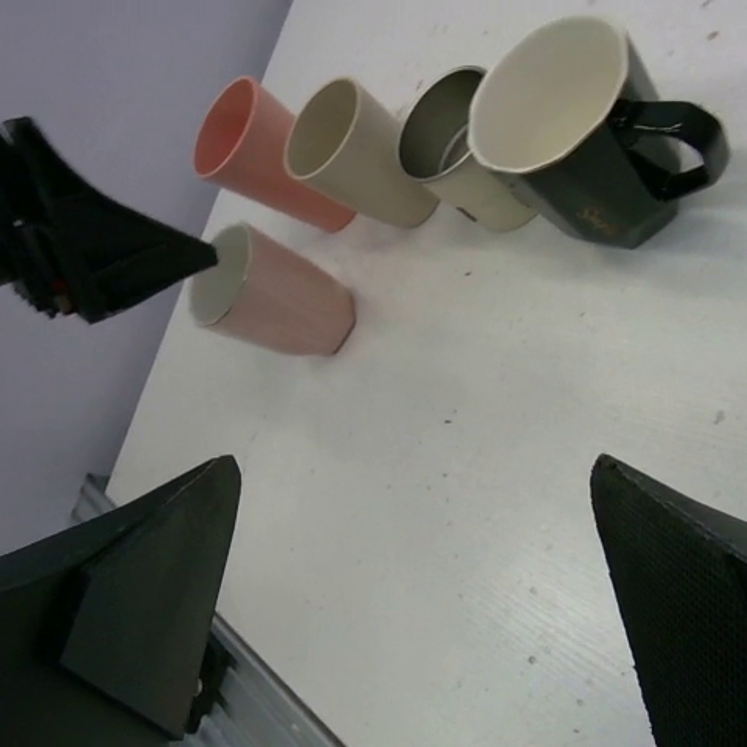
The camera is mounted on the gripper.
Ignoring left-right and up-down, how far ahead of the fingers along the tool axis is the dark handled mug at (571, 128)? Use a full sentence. The approach depth from the fingertips to the dark handled mug at (571, 128) is about 187 mm.
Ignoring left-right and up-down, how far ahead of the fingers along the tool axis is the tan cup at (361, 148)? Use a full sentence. The approach depth from the fingertips to the tan cup at (361, 148) is about 294 mm.
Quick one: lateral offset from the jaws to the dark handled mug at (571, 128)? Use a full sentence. To be in line with the dark handled mug at (571, 128), the fingertips should slide 72 mm right.
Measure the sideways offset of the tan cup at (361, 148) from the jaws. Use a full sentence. Measured sideways from the fingers, the position of the tan cup at (361, 148) is 36 mm left.
